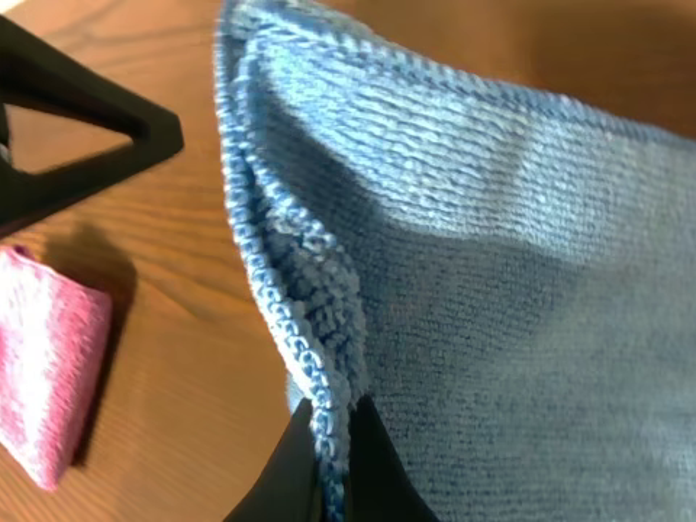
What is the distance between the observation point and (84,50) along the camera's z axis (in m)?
0.455

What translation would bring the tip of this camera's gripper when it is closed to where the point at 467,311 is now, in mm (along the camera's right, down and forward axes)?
(38, -20, 41)

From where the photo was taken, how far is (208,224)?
0.294m

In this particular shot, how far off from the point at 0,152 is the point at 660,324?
0.195 m

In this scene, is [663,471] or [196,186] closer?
[663,471]

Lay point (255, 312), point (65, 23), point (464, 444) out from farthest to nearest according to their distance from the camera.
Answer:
point (65, 23), point (255, 312), point (464, 444)

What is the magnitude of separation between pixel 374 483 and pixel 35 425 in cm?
33.3

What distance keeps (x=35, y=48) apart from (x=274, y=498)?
150 mm

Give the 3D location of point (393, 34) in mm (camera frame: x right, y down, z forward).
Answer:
(24, -118, 243)

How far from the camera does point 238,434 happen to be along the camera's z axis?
246 mm

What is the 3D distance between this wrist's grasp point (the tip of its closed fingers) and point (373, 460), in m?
0.030

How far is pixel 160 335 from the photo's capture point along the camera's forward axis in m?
0.298

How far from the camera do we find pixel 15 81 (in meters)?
0.142

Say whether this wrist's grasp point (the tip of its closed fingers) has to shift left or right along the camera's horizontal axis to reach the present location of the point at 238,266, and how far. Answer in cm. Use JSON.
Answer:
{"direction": "left", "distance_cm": 6.0}

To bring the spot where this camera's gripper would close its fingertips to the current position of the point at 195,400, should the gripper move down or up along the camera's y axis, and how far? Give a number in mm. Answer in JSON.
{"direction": "down", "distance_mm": 47}

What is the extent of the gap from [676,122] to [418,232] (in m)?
0.109

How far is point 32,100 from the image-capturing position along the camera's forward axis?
15.1cm

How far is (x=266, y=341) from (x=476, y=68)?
0.553 ft

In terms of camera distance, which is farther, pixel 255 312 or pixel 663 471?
pixel 255 312

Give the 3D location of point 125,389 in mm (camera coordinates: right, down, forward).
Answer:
(-148, 85, 307)

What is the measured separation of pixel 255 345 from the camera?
0.252 m

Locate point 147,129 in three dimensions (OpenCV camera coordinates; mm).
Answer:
(-72, -47, 166)

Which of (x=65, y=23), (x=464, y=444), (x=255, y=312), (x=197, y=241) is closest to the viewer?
(x=464, y=444)

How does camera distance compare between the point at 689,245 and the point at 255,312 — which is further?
the point at 255,312

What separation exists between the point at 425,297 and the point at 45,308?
0.289 meters

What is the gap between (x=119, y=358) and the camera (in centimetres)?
31.7

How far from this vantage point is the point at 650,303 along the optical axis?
142 mm
